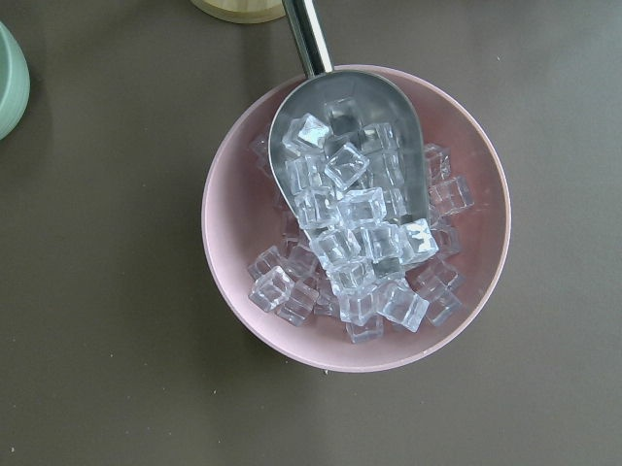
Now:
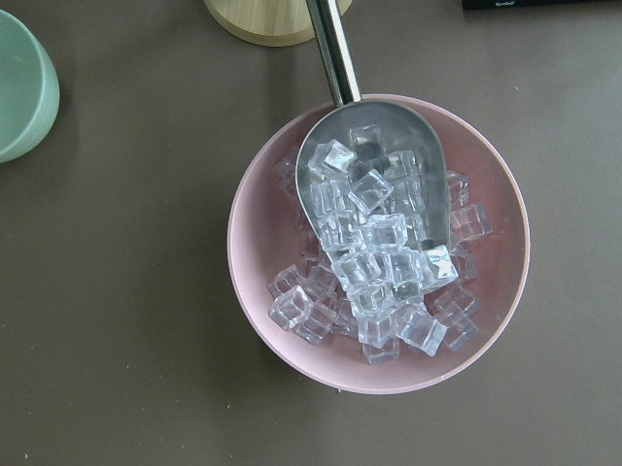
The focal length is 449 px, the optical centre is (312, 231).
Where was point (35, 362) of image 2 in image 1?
[18, 355]
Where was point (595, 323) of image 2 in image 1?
[582, 295]
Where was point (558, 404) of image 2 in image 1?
[547, 378]
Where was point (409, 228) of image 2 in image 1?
[388, 203]
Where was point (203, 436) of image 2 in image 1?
[191, 422]
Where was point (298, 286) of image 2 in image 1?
[278, 267]
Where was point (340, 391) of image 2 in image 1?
[327, 372]
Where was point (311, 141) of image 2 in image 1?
[284, 116]
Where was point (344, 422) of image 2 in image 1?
[332, 404]
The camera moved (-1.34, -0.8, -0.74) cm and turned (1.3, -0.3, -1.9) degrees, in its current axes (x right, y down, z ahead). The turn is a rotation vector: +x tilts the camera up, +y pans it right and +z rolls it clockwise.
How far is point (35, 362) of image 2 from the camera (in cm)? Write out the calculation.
Same point in image 1: (18, 355)
Lens distortion: small
Without the rotation = (18, 355) rotated by (-1.3, 0.3, 1.9) degrees = (15, 356)
Disparity in x = 15 - 35 = -20 px
Pixels from centre = 15 - 312 = -297 px
Depth = (focal length * move right - pixels from centre * move ahead) / disparity = (449 * (-1.34) - (-297) * (-0.74)) / (-20) = (-601.66 - 219.78) / (-20) = -821.44 / (-20) = 41.1 cm
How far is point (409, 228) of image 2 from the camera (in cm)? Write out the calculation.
Same point in image 1: (388, 203)
Lens distortion: small
Without the rotation = (388, 203) rotated by (-1.3, 0.3, 1.9) degrees = (391, 216)
Disparity in x = 391 - 409 = -18 px
Pixels from centre = 391 - 312 = 79 px
Depth = (focal length * move right - pixels from centre * move ahead) / disparity = (449 * (-1.34) - 79 * (-0.74)) / (-18) = (-601.66 - (-58.46)) / (-18) = -543.2 / (-18) = 30.2 cm
